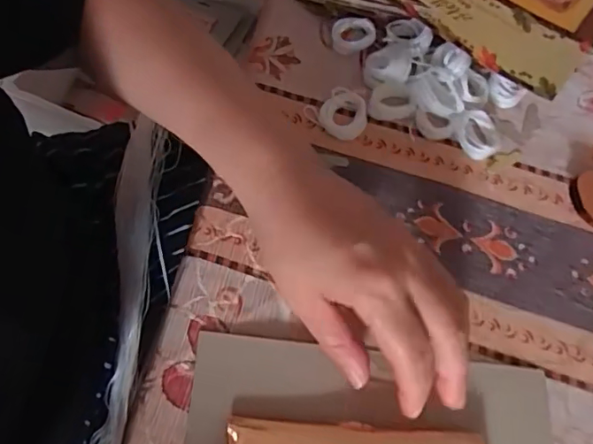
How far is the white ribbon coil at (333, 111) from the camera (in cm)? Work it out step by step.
Edge pixels: (341, 88), (341, 140)
True size ~ 3.6 cm
Size in the image = 140 - 88 = 52 px
Focal length ~ 520 px
Distance = focal length * true size / size in the image = 520 * 3.6 / 52 = 36.0 cm
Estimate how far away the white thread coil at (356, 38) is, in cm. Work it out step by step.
Edge pixels: (330, 36), (376, 36)
True size ~ 3.3 cm
Size in the image = 376 - 330 = 46 px
Distance = focal length * true size / size in the image = 520 * 3.3 / 46 = 37.3 cm
